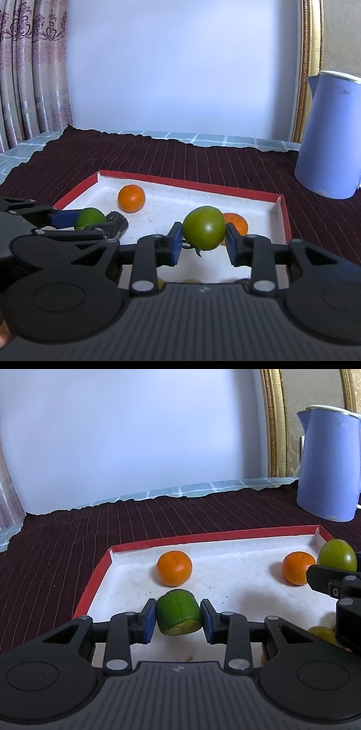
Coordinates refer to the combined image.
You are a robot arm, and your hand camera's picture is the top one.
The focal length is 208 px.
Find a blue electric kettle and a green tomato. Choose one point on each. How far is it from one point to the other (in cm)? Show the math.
Blue electric kettle: pixel (341, 136), depth ~ 30.7 cm
Green tomato: pixel (204, 227), depth ~ 12.8 cm
Difference across the image ~ 26.5 cm
Depth difference = 30.7 - 12.8 = 17.9 cm
Distance = sqrt(difference across the image**2 + depth difference**2) = sqrt(26.5**2 + 17.9**2) = 32.0 cm
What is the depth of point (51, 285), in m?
0.05
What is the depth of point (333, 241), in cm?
24.8
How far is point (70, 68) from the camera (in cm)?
89.5
